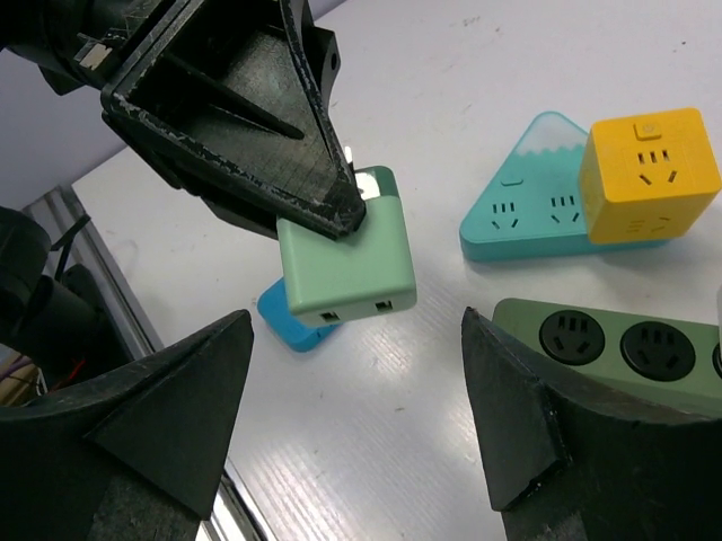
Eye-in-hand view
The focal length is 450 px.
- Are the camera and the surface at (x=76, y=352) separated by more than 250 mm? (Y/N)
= Y
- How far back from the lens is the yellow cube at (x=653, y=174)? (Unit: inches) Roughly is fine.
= 10
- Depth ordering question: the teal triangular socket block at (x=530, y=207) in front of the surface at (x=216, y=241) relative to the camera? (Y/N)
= Y
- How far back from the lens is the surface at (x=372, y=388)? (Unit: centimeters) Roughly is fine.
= 31
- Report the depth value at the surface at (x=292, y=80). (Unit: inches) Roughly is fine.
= 6
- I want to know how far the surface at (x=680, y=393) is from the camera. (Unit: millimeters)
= 236
